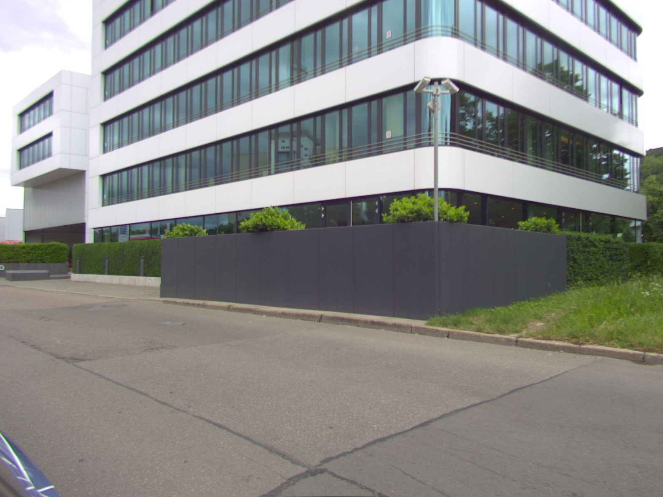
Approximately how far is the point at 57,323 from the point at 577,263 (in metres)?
13.5

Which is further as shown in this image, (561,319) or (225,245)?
(225,245)

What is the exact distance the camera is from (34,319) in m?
9.89

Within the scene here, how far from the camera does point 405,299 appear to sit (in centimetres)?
804

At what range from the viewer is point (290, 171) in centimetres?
1730

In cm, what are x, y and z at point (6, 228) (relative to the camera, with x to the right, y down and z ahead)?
(-5188, -313, 6706)

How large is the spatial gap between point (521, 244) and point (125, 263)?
19.6 meters

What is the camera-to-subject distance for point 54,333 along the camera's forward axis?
826 cm

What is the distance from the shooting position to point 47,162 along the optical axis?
35853 mm

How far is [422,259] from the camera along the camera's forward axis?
7.89 metres

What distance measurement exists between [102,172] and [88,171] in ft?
23.8

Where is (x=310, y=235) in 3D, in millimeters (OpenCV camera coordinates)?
(-473, -283, 9693)

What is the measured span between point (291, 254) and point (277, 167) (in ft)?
29.6

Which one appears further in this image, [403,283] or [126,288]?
[126,288]

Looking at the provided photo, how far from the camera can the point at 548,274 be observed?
34.4 ft

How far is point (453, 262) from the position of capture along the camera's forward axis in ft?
26.0

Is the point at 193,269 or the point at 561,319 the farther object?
the point at 193,269

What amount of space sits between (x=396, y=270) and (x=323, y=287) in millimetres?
1960

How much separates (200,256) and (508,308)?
28.2 feet

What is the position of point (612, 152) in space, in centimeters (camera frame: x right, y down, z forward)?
(1831, -608, 2651)

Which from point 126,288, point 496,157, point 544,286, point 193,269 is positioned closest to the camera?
point 544,286

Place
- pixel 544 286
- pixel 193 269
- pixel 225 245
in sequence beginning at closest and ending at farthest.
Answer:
pixel 544 286
pixel 225 245
pixel 193 269

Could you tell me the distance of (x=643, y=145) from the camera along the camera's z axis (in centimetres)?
2258
